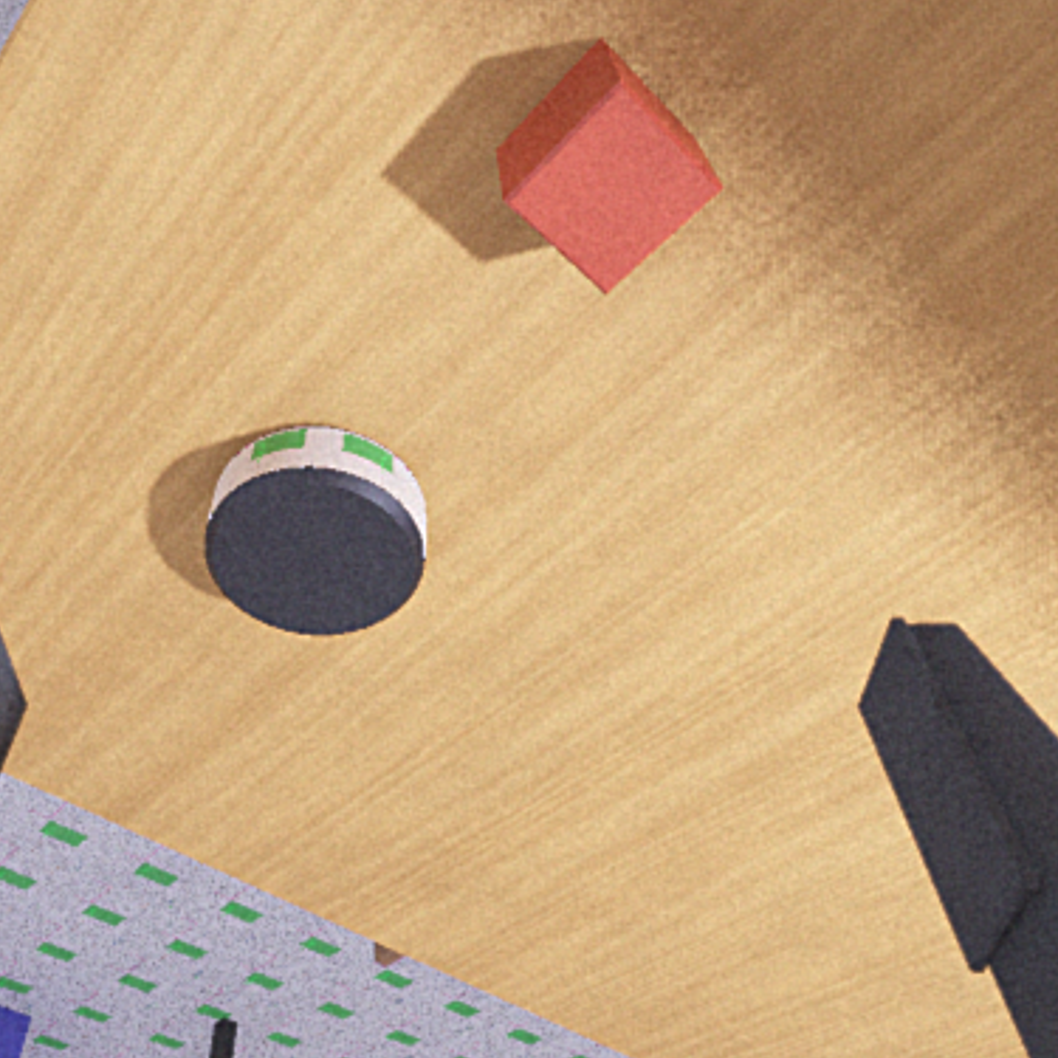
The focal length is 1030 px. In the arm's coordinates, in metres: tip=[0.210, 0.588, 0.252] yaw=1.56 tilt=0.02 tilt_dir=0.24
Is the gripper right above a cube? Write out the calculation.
Cube: at (605, 170)
Where the gripper would land: (428, 29)
Offset right in the picture ~ 0.048 m
Offset up in the picture ~ -0.026 m
Picture right, in the arm's axes = (cos(yaw), sin(yaw)) = (cos(1.56), sin(1.56)) = (0.011, 1.000)
Picture up, in the arm's axes = (-sin(yaw), cos(yaw)) = (-1.000, 0.011)
Move = offset right * picture right + offset up * picture up = 0.048 * (0.011, 1.000) + (-0.026) * (-1.000, 0.011) = (0.027, 0.048) m
New position = tip + move = (0.210, 0.588) + (0.027, 0.048) = (0.237, 0.636) m
Distance to move = sqrt(0.027**2 + 0.048**2) = 0.055 m
Lined up (within 0.02 m)? 0.055 >= 0.02, so no
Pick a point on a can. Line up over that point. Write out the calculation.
Can: at (317, 531)
Where the gripper would land: (428, 29)
Offset right in the picture ~ -0.042 m
Offset up in the picture ~ -0.161 m
Picture right, in the arm's axes = (cos(yaw), sin(yaw)) = (cos(1.56), sin(1.56)) = (0.011, 1.000)
Picture up, in the arm's axes = (-sin(yaw), cos(yaw)) = (-1.000, 0.011)
Move = offset right * picture right + offset up * picture up = -0.042 * (0.011, 1.000) + (-0.161) * (-1.000, 0.011) = (0.161, -0.044) m
New position = tip + move = (0.210, 0.588) + (0.161, -0.044) = (0.371, 0.544) m
Distance to move = sqrt(0.161**2 + (-0.044)**2) = 0.167 m
Lined up already (within 0.02 m)? 0.167 >= 0.02, so no
